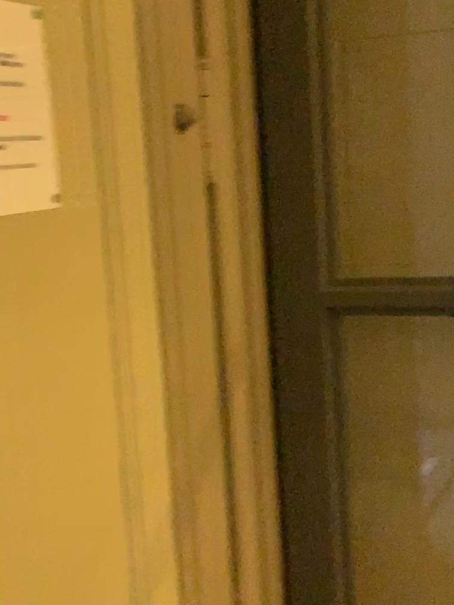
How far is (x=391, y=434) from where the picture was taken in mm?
2231

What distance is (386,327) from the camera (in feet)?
7.19

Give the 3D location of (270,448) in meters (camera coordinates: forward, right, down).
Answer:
(2.11, 0.10, 0.32)

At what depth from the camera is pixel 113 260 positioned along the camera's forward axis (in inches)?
64.2

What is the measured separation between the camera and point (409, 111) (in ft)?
6.90

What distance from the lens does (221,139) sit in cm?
200

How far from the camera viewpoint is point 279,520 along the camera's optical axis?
215cm

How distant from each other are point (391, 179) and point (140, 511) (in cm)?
94

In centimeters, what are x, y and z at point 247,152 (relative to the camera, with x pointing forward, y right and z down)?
(201, 4, -32)

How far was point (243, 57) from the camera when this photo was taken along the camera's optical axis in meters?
1.99

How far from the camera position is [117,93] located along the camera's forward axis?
1.63m

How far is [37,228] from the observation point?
1440mm

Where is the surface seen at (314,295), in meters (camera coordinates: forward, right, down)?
(2.10, 0.20, -0.01)

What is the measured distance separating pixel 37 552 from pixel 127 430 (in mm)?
300
